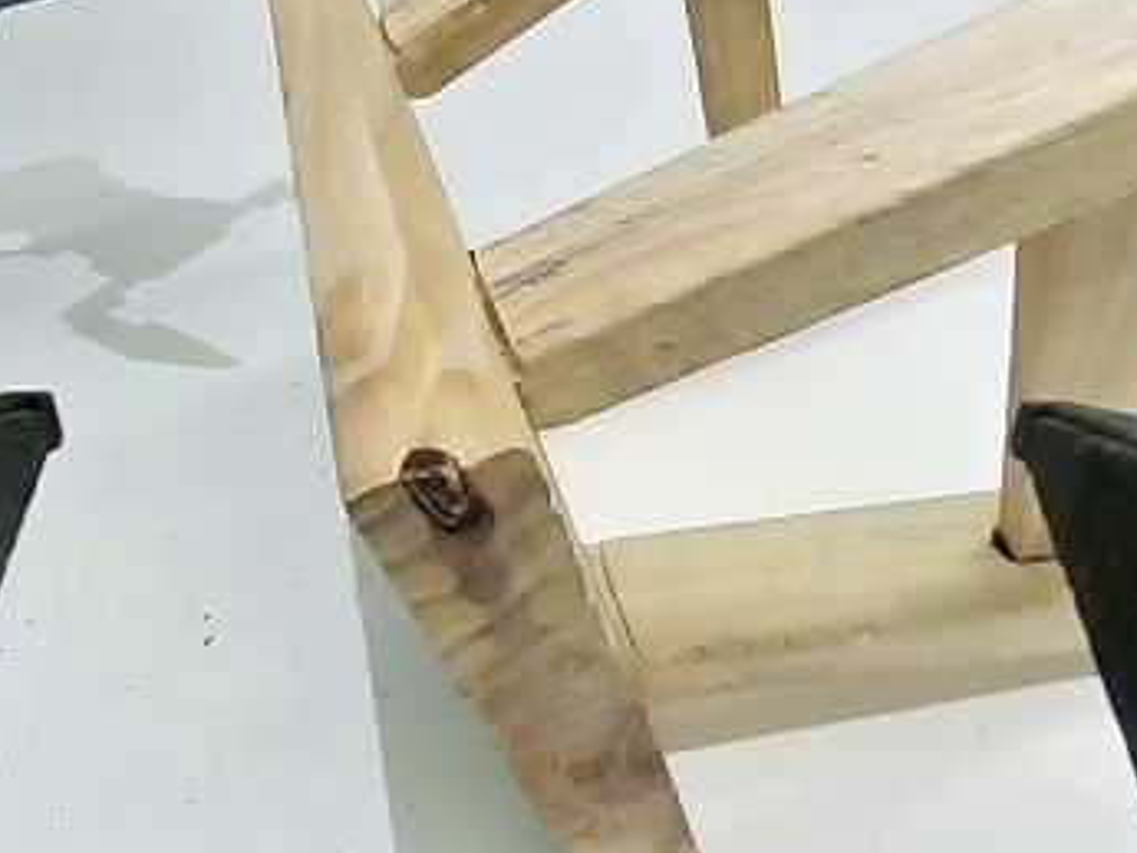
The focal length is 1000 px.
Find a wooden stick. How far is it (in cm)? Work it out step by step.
Pixel: (449, 485)
Opposite edges: (340, 474), (518, 405)
Size in pixels = √((518 − 340)² + (474 − 405)²) = 191 px
Actual size ≈ 2.4 cm
Distance from the camera = focal length × actual size ÷ size in pixels = 1000 × 2.4 ÷ 191 = 12.6 cm
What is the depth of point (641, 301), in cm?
14.5
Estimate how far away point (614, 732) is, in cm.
16.2
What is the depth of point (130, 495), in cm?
32.2
